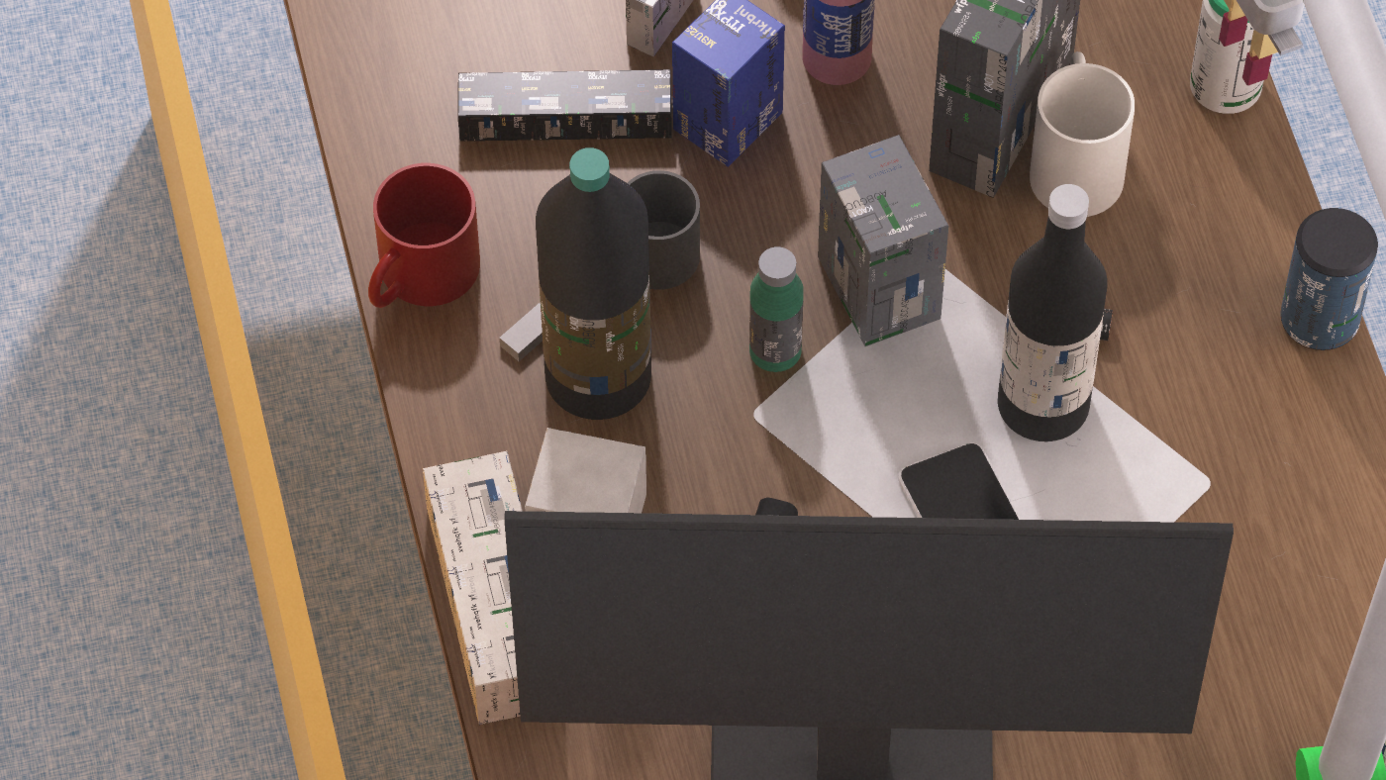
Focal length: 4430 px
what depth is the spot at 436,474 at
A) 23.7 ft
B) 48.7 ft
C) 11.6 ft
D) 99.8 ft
C) 11.6 ft
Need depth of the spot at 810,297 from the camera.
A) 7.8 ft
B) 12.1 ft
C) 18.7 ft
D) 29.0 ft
B) 12.1 ft
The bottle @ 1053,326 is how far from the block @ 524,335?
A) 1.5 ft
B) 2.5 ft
A) 1.5 ft
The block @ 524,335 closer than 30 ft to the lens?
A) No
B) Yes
B) Yes
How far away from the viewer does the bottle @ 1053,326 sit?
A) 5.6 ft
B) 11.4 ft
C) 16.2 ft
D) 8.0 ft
B) 11.4 ft
